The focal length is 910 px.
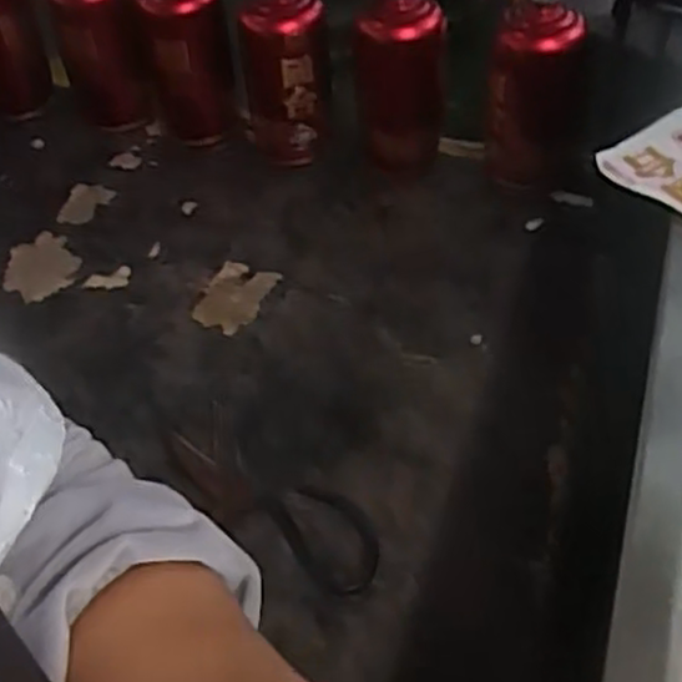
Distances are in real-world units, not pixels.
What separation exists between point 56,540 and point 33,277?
1.788 feet

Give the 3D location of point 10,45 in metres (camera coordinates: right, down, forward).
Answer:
(-0.355, -0.319, 0.964)

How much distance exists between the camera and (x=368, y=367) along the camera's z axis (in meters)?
0.71

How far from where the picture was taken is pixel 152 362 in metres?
0.72

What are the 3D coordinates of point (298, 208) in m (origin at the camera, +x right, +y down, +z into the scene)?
(-0.039, -0.123, 0.836)

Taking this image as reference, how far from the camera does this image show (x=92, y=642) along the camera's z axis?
0.30m

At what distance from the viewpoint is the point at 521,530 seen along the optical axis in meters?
0.59

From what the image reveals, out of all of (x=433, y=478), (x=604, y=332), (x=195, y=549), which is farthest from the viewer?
(x=604, y=332)

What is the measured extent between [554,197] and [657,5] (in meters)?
0.72

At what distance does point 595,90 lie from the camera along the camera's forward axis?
1.51 meters

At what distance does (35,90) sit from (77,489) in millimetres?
783

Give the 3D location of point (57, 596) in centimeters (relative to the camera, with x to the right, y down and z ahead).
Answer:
(-9.1, 8.2, 29.5)

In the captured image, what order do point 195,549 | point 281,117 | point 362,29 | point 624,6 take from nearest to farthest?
point 195,549 < point 362,29 < point 281,117 < point 624,6

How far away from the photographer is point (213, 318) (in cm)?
75.9

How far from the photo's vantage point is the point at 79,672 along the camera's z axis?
29.8 cm

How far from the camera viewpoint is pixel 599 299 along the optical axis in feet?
2.35

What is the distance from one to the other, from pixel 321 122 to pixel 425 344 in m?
0.28

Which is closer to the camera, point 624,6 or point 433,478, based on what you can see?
point 433,478

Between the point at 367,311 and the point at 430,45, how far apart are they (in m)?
0.25

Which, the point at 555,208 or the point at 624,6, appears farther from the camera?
the point at 624,6

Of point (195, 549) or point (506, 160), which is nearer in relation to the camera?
point (195, 549)

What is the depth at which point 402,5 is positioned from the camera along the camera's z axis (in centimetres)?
77.3

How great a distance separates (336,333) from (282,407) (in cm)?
9.1
